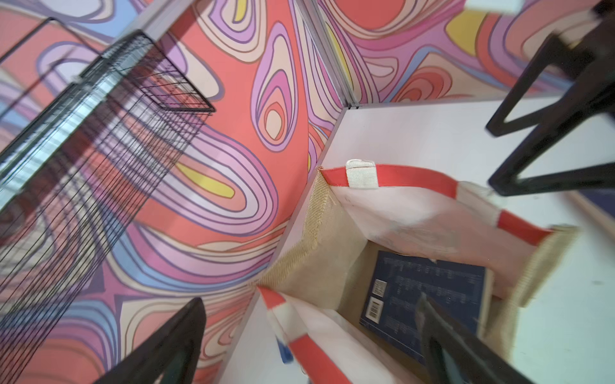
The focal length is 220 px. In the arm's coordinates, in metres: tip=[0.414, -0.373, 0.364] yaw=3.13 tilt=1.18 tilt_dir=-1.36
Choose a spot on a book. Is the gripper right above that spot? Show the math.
Book: at (458, 284)
Spot straight below the gripper: (410, 347)
Gap right in the picture ≈ 0.086 m
Gap up in the picture ≈ 0.064 m
Picture right, in the arm's axes = (cos(yaw), sin(yaw)) = (cos(3.13), sin(3.13)) = (-1.000, 0.012)
Picture up, in the arm's axes = (-sin(yaw), cos(yaw)) = (-0.012, -1.000)
Move = gap right × picture right + gap up × picture up = 0.086 × (-1.000, 0.012) + 0.064 × (-0.012, -1.000) = (-0.087, -0.063) m
Goal = tip + move = (0.414, -0.373) + (-0.087, -0.063) = (0.327, -0.436) m
Distance to move = √((-0.087)² + (-0.063)²) = 0.107 m
Lined up (within 0.02 m)? 0.107 ≥ 0.02, so no
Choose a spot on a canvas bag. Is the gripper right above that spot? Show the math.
Canvas bag: at (404, 207)
Spot straight below the gripper: (410, 347)
Gap right in the picture ≈ 0.050 m (as if seen from straight overhead; perspective puts the point's pixel left of the landing spot)
Gap up in the picture ≈ 0.140 m
Picture right, in the arm's axes = (cos(yaw), sin(yaw)) = (cos(3.13), sin(3.13)) = (-1.000, 0.012)
Picture up, in the arm's axes = (-sin(yaw), cos(yaw)) = (-0.012, -1.000)
Move = gap right × picture right + gap up × picture up = 0.050 × (-1.000, 0.012) + 0.140 × (-0.012, -1.000) = (-0.052, -0.139) m
Goal = tip + move = (0.414, -0.373) + (-0.052, -0.139) = (0.362, -0.512) m
Distance to move = √((-0.052)² + (-0.139)²) = 0.148 m
Lined up (within 0.02 m)? 0.148 ≥ 0.02, so no
